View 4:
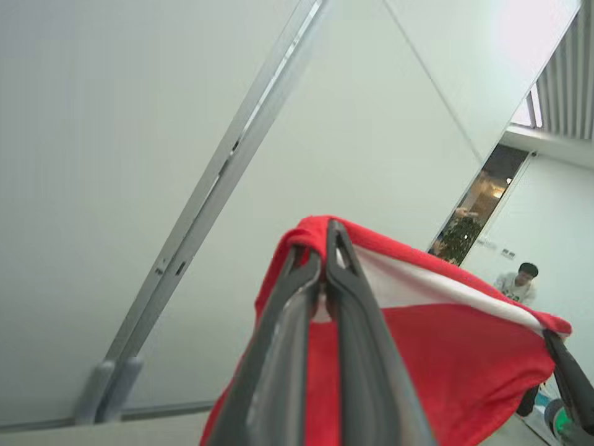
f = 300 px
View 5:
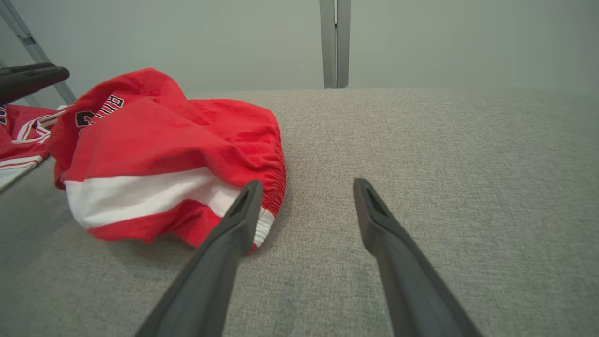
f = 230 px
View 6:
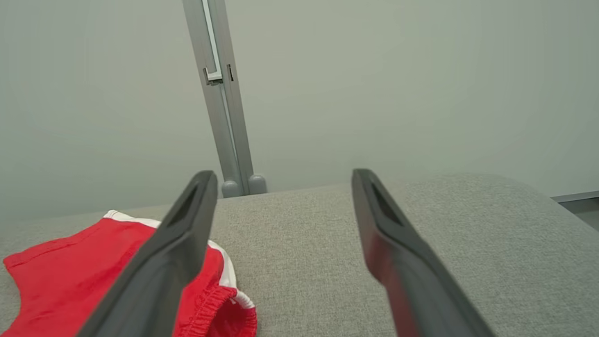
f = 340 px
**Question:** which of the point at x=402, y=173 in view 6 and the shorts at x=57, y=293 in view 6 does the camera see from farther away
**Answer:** The point at x=402, y=173 in view 6.

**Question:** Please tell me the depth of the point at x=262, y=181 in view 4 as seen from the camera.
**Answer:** 0.56 metres.

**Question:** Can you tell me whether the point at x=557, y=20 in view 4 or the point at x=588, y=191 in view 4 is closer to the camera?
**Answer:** The point at x=557, y=20 in view 4.

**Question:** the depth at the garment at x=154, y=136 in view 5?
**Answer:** 0.15 metres.

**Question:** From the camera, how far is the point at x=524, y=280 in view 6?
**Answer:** 0.30 metres.

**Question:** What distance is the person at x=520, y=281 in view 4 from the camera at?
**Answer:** 2.07 metres.

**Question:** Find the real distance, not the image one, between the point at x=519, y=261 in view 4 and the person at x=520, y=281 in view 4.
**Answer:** 0.16 metres.

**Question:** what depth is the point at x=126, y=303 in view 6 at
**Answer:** 0.06 metres.

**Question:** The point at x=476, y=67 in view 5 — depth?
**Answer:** 0.54 metres.

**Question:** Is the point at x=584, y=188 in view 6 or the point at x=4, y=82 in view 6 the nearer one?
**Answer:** The point at x=4, y=82 in view 6.

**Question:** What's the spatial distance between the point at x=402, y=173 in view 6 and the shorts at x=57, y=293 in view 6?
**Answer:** 0.65 metres.

